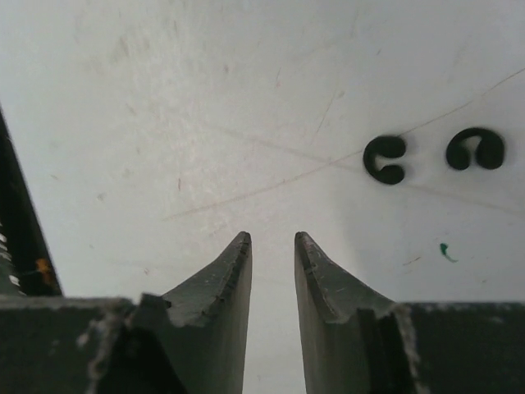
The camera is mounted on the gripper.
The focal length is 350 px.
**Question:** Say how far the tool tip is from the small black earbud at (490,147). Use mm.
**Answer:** about 120 millimeters

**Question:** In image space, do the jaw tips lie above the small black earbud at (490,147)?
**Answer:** no

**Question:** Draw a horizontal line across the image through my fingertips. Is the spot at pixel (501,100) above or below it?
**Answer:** above

